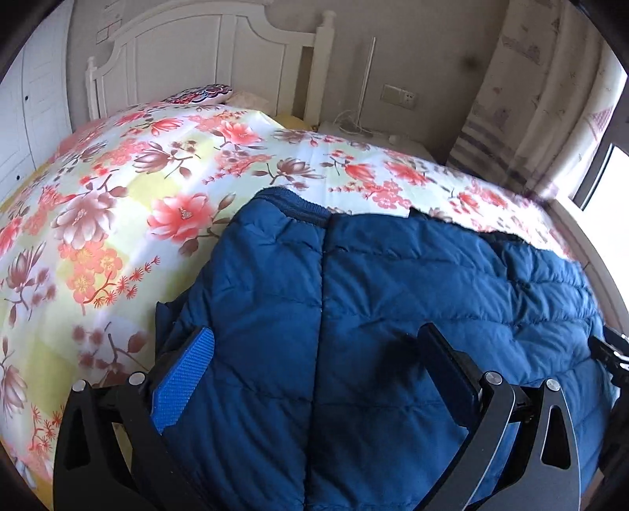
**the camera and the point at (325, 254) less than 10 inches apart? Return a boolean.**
true

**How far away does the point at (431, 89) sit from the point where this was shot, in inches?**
about 34.4 inches

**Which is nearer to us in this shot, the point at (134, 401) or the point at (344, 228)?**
the point at (134, 401)

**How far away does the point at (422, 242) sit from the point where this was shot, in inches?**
about 6.7 inches

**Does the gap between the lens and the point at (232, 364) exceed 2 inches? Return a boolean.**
true

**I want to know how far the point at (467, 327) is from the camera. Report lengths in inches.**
about 4.7 inches

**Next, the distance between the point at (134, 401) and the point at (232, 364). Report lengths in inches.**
about 2.3 inches

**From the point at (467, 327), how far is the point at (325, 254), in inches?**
about 4.0 inches

